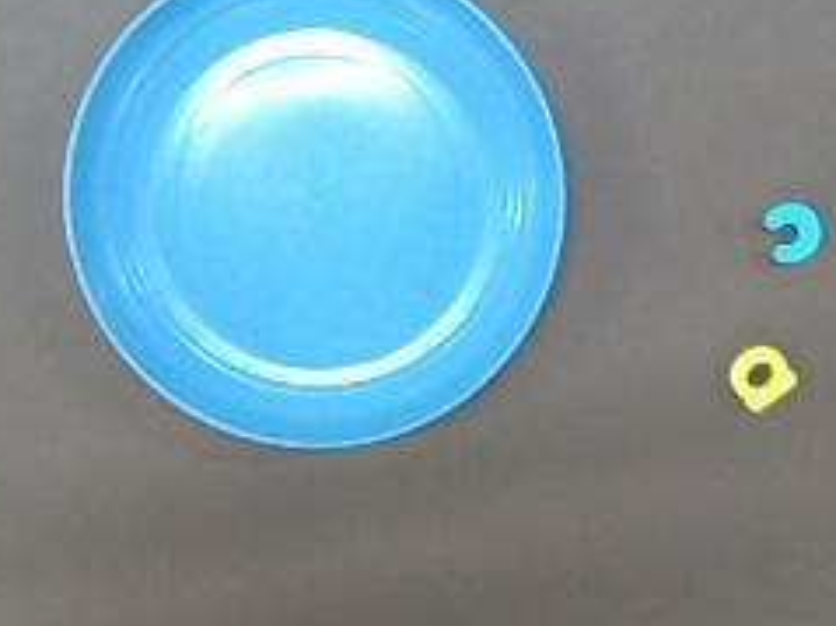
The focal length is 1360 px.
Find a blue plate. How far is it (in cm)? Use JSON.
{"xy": [316, 197], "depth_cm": 55.1}
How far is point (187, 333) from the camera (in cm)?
55.4
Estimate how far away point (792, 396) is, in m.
0.577
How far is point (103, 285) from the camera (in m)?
0.540
